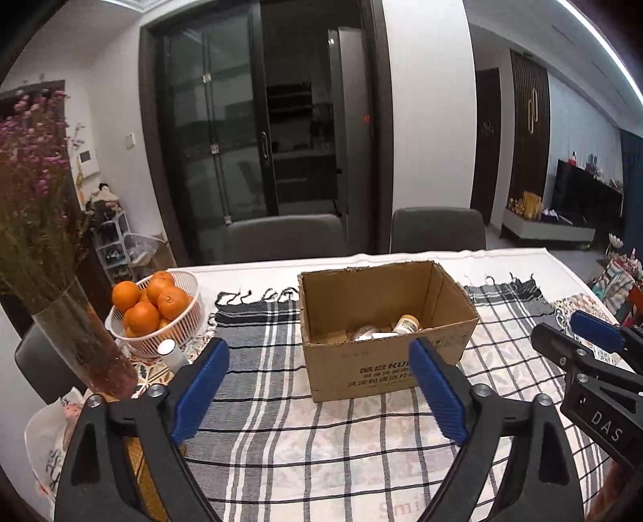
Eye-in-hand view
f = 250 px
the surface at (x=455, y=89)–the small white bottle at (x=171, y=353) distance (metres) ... 1.782
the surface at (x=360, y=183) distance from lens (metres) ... 1.617
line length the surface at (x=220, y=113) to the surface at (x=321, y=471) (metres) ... 1.696
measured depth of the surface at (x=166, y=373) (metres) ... 0.393
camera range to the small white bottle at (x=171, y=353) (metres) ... 0.357
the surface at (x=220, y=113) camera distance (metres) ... 1.213
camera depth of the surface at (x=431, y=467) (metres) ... 0.233
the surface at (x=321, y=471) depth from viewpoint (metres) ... 0.252
